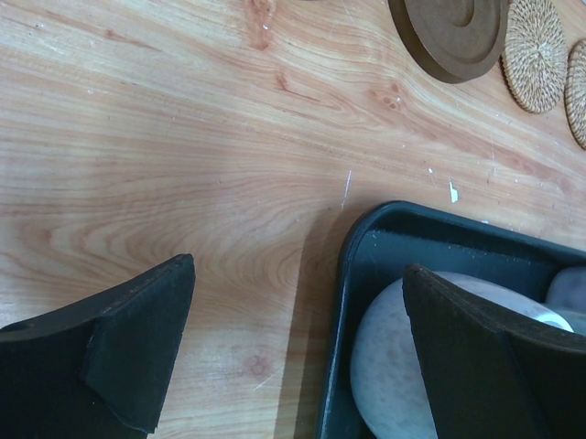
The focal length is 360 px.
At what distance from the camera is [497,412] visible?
0.254 ft

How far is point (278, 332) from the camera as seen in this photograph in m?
0.179

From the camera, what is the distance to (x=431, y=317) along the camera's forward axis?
11.6 cm

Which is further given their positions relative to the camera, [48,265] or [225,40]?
[225,40]

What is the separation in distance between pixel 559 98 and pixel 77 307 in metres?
0.380

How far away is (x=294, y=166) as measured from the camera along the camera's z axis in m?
0.182

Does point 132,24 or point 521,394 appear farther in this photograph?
point 132,24

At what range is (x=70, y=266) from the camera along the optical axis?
133 mm

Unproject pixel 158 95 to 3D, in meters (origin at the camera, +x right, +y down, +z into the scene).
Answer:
(-0.058, -0.053, 0.148)

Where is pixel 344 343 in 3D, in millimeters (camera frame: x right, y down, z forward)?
(25, 65, 193)

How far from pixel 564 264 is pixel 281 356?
288mm

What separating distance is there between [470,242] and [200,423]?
0.655 feet

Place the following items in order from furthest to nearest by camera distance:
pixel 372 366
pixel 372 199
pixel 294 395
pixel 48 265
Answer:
pixel 372 199 > pixel 294 395 > pixel 372 366 > pixel 48 265

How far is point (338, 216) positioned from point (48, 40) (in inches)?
5.76

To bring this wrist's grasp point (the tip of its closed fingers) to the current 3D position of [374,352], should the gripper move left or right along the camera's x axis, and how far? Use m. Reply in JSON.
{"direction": "right", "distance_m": 0.035}

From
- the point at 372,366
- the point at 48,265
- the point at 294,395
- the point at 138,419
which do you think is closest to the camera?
the point at 138,419

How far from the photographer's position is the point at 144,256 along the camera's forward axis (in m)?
0.147

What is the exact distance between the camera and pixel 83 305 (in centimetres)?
8.9

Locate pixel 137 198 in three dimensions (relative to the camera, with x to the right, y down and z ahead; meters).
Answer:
(-0.066, -0.010, 0.145)

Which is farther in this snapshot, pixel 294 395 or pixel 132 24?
pixel 294 395

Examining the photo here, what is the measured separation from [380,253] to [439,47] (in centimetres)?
13.5

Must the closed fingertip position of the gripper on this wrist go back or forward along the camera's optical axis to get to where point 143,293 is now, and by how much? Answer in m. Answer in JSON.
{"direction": "back", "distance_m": 0.047}

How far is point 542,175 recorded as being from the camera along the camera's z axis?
307mm

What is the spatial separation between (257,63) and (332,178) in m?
0.069

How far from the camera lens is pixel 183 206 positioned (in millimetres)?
155

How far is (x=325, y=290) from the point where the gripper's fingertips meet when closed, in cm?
5.0

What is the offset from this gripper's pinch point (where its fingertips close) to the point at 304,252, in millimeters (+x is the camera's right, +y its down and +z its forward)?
(4, -3, 37)
